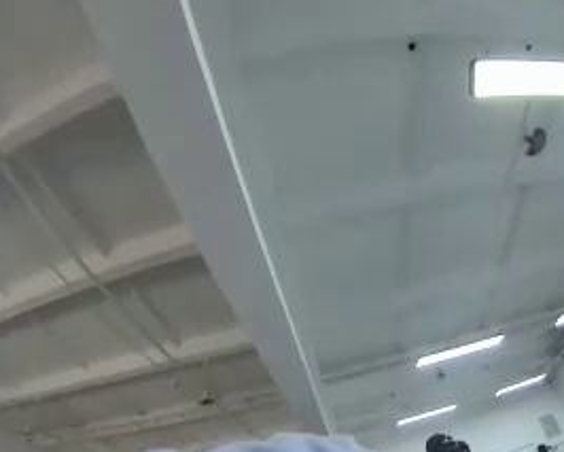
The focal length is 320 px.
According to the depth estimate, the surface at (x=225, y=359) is 401 cm from the camera.
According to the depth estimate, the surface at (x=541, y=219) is 337 cm from the camera.
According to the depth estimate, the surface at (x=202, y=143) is 88 cm from the camera.
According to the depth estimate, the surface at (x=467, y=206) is 319 cm from the camera.
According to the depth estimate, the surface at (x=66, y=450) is 484 cm from the camera.
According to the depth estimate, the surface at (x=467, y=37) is 219 cm from the camera.
